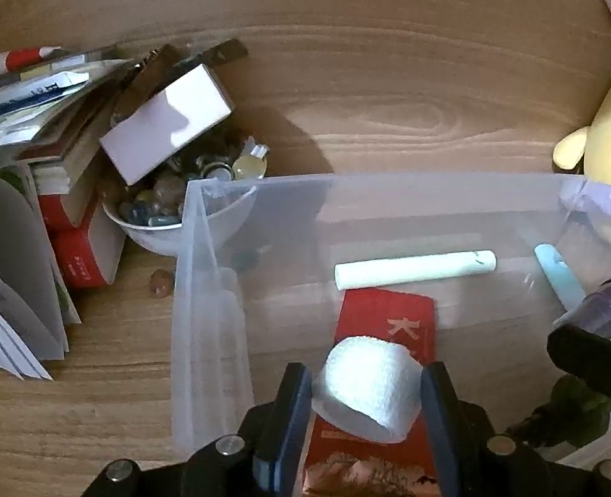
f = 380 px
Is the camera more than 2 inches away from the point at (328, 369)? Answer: yes
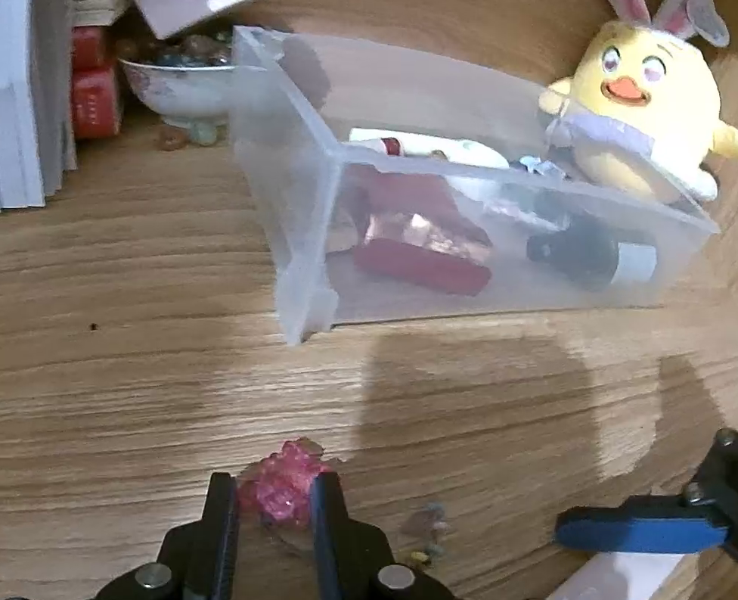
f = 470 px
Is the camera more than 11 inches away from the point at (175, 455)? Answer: no
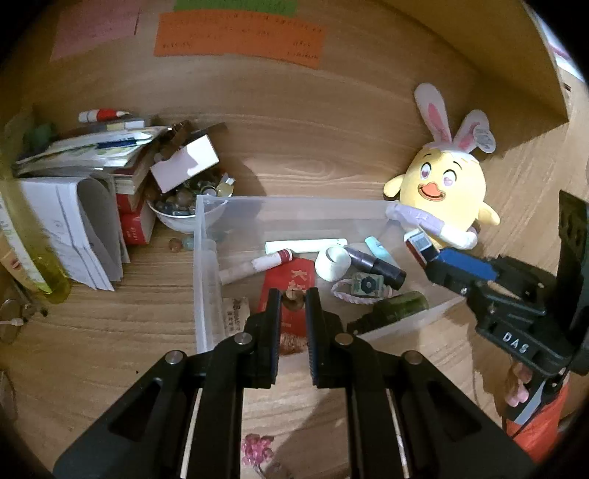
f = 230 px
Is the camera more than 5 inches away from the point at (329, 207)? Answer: yes
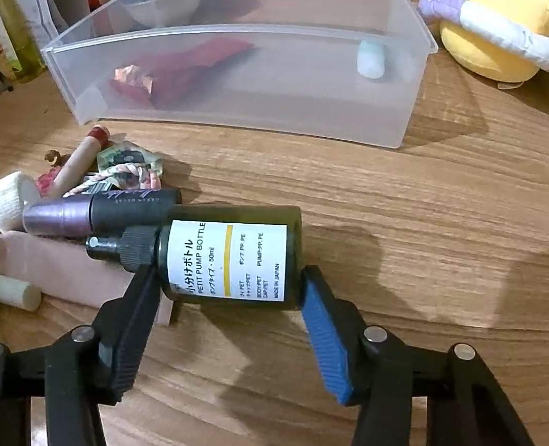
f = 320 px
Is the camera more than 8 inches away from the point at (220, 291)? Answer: no
